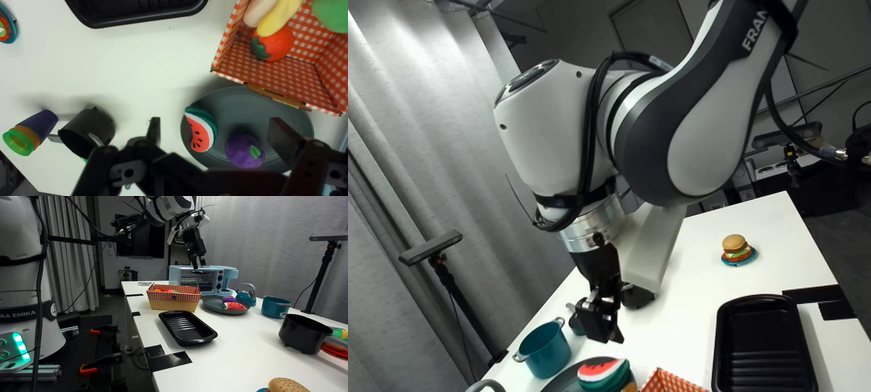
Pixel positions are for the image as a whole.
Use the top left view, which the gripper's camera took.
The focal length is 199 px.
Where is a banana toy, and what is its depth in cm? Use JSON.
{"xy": [277, 18], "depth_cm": 23.6}
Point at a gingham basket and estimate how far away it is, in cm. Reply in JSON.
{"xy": [266, 70], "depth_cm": 28.2}
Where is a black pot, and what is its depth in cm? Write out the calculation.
Pixel: (97, 122)
Endpoints: (69, 149), (108, 115)
Apparent size = sqrt((108 - 69)^2 + (149 - 115)^2) = 52 px
Real size: about 12.7 cm
Depth = focal length * real size / apparent size = 199 * 12.7 / 52 = 48.6 cm
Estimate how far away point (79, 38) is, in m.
0.406
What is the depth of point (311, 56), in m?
0.305
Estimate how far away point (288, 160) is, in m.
0.131
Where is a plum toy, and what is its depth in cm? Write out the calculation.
Pixel: (244, 152)
Endpoints: (224, 149), (263, 151)
Apparent size = sqrt((263 - 224)^2 + (151 - 149)^2) = 39 px
Real size: about 7.2 cm
Depth = focal length * real size / apparent size = 199 * 7.2 / 39 = 36.7 cm
